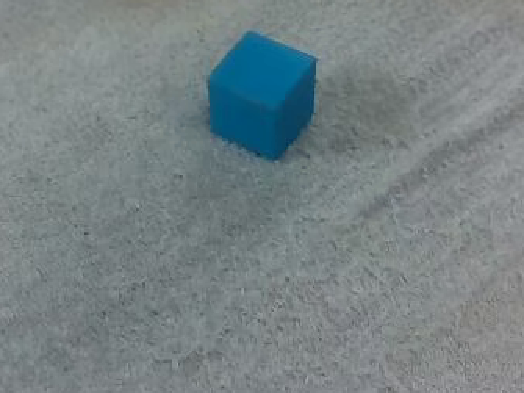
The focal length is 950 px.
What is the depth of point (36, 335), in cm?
41.9
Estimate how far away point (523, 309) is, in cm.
43.2
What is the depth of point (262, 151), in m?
0.476
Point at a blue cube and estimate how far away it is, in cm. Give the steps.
Pixel: (262, 88)
Endpoints: (238, 143), (285, 46)
Span in the image = √((285 - 238)² + (143 - 46)²) = 108 px
True span ≈ 5.3 cm
Depth = focal length · true span / span in the image = 950 · 5.3 / 108 = 46.6 cm
